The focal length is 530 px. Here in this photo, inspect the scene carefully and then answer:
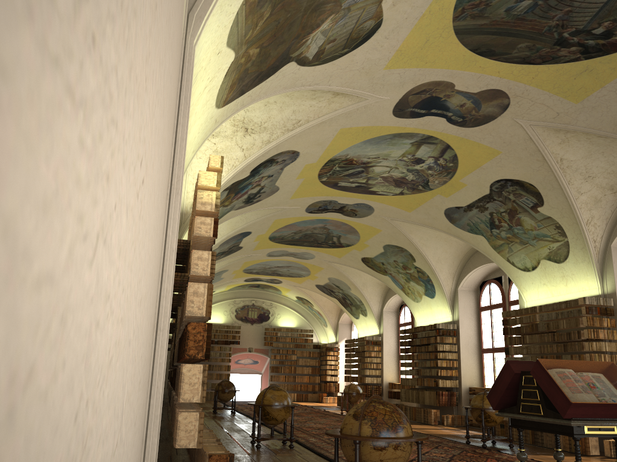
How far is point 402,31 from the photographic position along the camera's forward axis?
8.70m

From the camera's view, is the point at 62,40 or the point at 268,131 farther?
the point at 268,131

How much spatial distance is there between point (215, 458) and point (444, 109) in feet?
28.5

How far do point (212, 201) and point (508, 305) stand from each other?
15165mm

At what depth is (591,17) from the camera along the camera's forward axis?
870 centimetres

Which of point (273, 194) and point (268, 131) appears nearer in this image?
point (268, 131)

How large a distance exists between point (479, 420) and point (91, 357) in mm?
14869

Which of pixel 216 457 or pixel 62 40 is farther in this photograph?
pixel 216 457

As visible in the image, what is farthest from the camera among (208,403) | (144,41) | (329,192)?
(208,403)

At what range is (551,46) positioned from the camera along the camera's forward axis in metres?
9.51

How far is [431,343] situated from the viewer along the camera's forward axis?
70.1 feet

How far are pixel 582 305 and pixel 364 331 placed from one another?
59.0 feet

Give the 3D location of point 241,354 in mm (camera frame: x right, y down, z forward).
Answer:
(-4550, 7732, 36508)

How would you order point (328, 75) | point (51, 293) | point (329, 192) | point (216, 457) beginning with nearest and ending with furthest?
point (51, 293), point (216, 457), point (328, 75), point (329, 192)

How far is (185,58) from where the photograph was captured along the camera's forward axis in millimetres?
4176

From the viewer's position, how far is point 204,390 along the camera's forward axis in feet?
23.2

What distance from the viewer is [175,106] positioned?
3940 mm

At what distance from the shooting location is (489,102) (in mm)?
11457

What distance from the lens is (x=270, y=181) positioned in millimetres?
14473

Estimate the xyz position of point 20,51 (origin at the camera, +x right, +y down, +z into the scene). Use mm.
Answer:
(-174, -115, 323)

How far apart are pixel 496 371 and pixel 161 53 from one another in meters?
20.6

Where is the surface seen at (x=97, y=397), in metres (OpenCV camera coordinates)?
(-0.34, 0.25, 0.86)

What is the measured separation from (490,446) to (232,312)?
81.1ft
